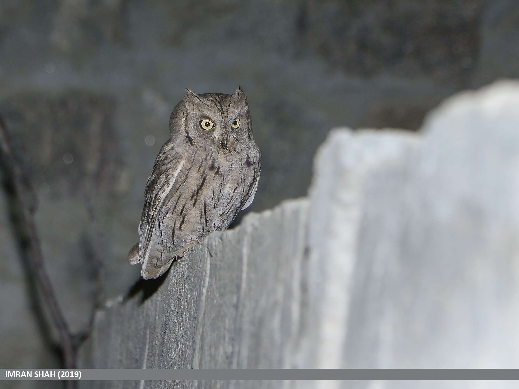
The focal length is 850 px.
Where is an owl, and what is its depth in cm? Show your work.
Position in the image: (196, 178)
Edges: (148, 278), (240, 88)
Size in pixels = √((240 − 148)² + (278 − 88)²) = 211 px
Actual size ≈ 18.5 cm
Depth = focal length × actual size / size in pixels = 850 × 18.5 / 211 = 74.5 cm
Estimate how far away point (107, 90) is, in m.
0.973
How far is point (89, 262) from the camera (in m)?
0.952
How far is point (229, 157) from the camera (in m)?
0.734
